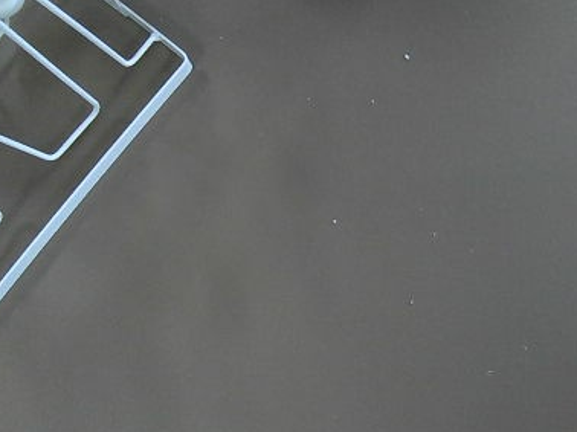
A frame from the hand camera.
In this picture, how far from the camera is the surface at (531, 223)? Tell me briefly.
The distance from the camera to the surface at (531, 223) is 41.7 centimetres.
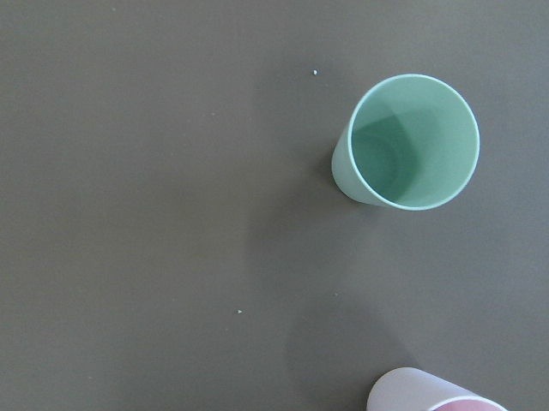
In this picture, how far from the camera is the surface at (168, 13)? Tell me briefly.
The distance from the camera to the surface at (168, 13) is 29.1 centimetres.
